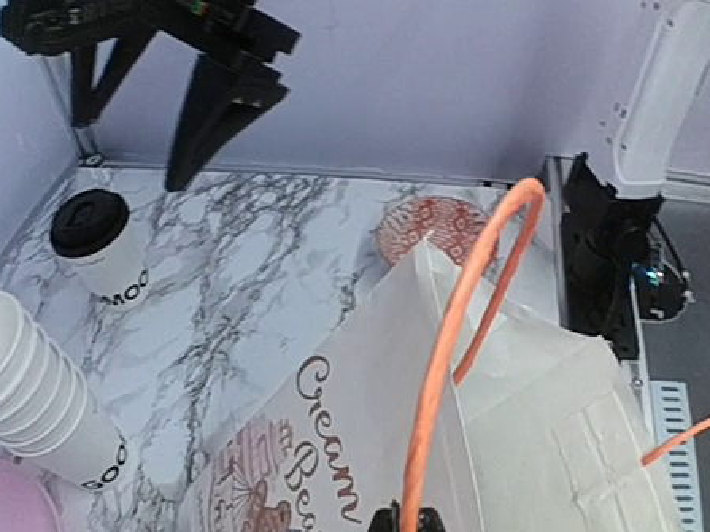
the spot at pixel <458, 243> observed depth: 0.55 m.
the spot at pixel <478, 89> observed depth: 0.63 m.
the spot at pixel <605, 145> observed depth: 0.40 m.
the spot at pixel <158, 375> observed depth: 0.50 m.
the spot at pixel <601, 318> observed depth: 0.48 m.
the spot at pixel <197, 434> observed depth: 0.45 m.
